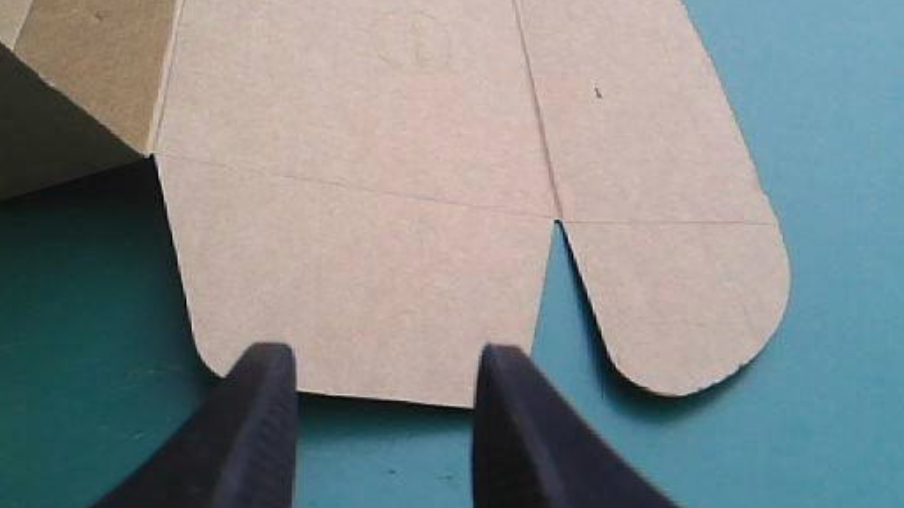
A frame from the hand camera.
Figure out the distance from the fingertips to the brown board box located at (380, 72). Measure in centimetres. Round it.
34
